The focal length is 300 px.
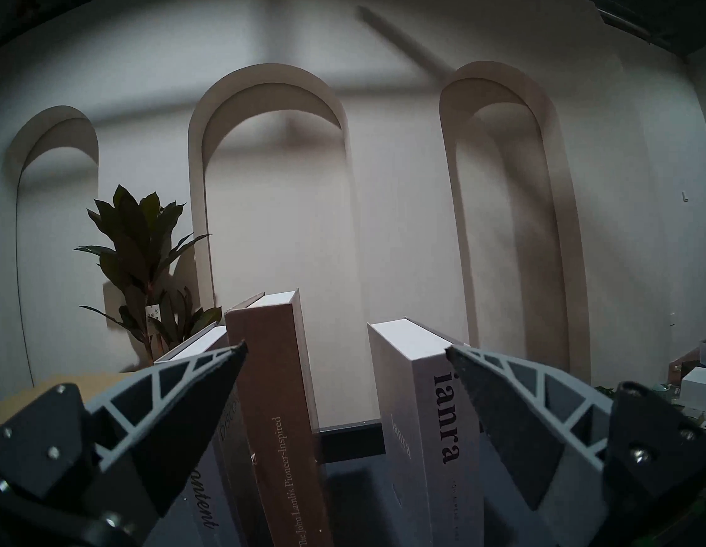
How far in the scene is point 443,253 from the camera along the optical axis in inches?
59.77

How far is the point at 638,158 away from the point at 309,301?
2.385 metres

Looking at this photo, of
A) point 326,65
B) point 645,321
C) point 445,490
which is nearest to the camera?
point 445,490

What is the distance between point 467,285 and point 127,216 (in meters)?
1.711

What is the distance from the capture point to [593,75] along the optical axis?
1.664m

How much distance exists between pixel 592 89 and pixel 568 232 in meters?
1.021

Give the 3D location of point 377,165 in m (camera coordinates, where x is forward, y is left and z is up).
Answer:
(1.487, -0.122, 0.538)

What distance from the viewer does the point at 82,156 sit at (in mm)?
1473

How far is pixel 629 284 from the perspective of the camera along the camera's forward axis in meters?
1.651

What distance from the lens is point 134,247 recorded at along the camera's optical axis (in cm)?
110.8

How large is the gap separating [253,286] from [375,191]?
81.4 cm

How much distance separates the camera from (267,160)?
63.38 inches

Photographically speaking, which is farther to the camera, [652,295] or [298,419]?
[652,295]

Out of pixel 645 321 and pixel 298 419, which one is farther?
pixel 645 321

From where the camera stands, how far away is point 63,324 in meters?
1.462

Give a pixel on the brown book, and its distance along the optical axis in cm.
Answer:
(275, 390), 18.2 cm

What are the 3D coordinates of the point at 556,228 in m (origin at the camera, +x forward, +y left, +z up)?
(1.804, -1.298, 0.283)

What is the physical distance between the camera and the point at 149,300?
1.261 metres
